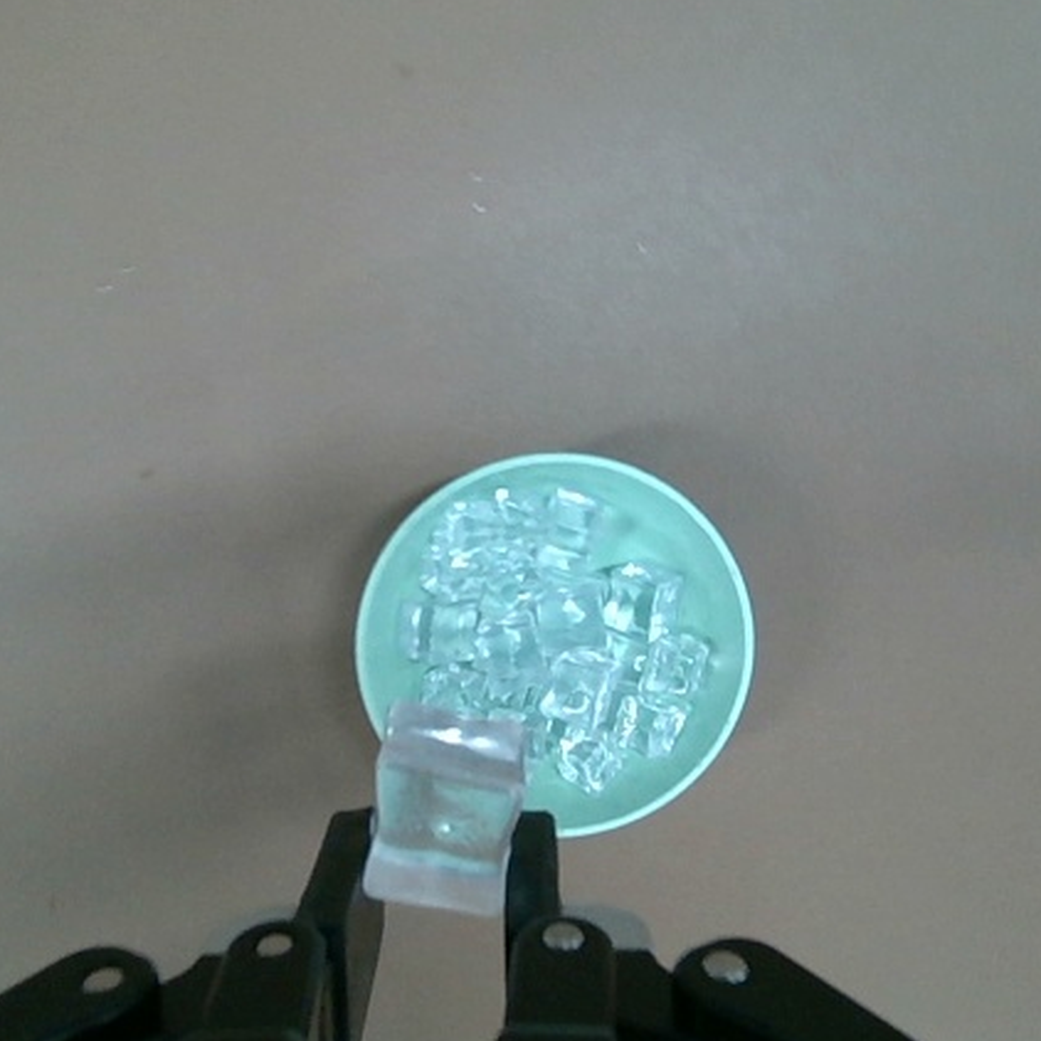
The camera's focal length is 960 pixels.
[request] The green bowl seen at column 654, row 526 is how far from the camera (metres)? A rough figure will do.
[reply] Depth: 0.35 metres.
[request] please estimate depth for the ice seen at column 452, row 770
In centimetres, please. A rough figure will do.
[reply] Maybe 15 centimetres.
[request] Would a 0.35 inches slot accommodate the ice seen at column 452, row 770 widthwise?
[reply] no
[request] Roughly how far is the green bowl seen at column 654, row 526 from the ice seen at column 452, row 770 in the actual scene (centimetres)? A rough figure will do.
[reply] Roughly 21 centimetres in a straight line.
